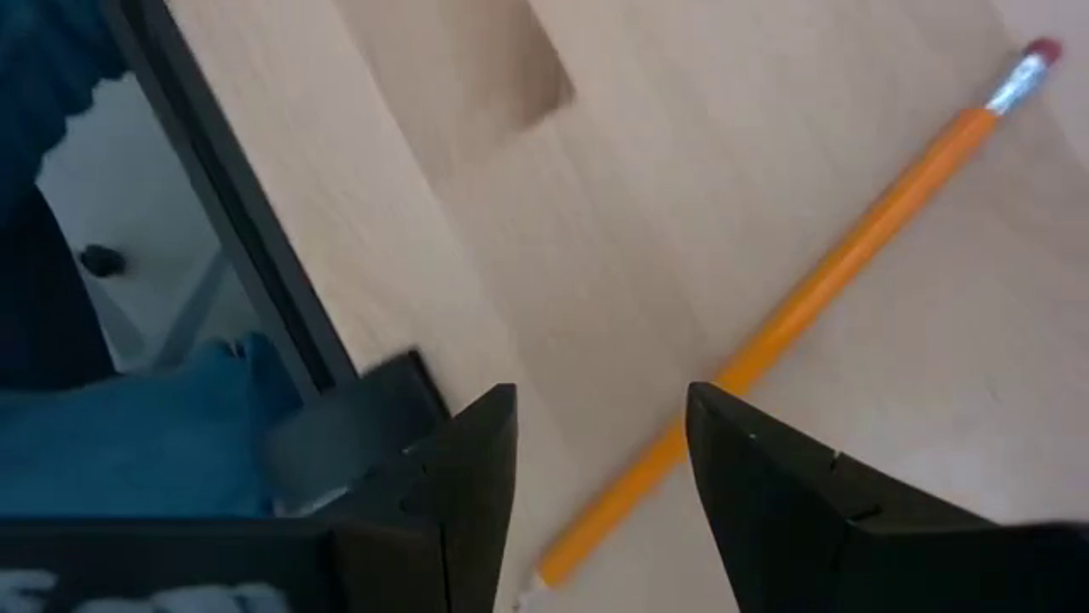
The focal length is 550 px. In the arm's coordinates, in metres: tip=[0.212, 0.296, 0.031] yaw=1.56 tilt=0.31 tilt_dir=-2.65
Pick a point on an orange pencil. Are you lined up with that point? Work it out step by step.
Orange pencil: at (817, 292)
Where the gripper would land: (608, 362)
Gap right in the image ≈ 0.053 m
Gap up in the image ≈ 0.020 m
Image right, in the arm's axes = (cos(yaw), sin(yaw)) = (cos(1.56), sin(1.56)) = (0.011, 1.000)
Image up, in the arm's axes = (-sin(yaw), cos(yaw)) = (-1.000, 0.011)
Move = gap right × image right + gap up × image up = 0.053 × (0.011, 1.000) + 0.020 × (-1.000, 0.011) = (-0.019, 0.053) m
Target = tip + move = (0.212, 0.296) + (-0.019, 0.053) = (0.193, 0.349) m
Length of the move = √((-0.019)² + 0.053²) = 0.056 m
Lined up (within 0.02 m)? 0.056 ≥ 0.02, so no
